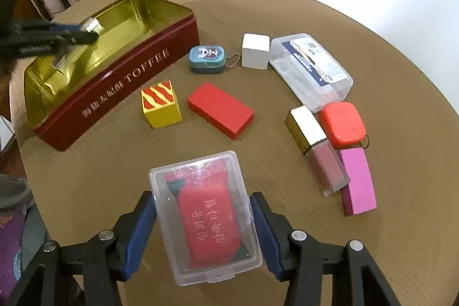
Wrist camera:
Query: With y measured upward from the image's bottom edge, is the y of the magenta block @ (358, 195) less than the y of the yellow striped cube @ (160, 103)?
Result: Yes
Query: Reading the photo as a north-up map, which of the magenta block @ (358, 195) or the yellow striped cube @ (160, 103) would you reach first when walking in from its northern edge?
Result: The yellow striped cube
Query: If you cropped inward from the right edge of this photo, which would be cut off first, the yellow striped cube @ (160, 103) or the magenta block @ (358, 195)?
Result: The magenta block
Query: If someone at the camera is told to take the leftmost of the two, which do they pick, the red block @ (225, 112) or the magenta block @ (358, 195)?
Result: The red block
